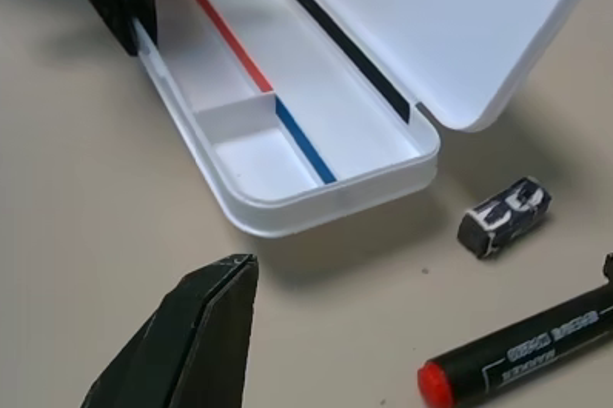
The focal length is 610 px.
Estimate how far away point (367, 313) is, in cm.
23.6
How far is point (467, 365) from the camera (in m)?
0.21
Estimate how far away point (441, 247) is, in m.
0.26
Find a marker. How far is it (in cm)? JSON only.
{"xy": [501, 361], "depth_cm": 21.0}
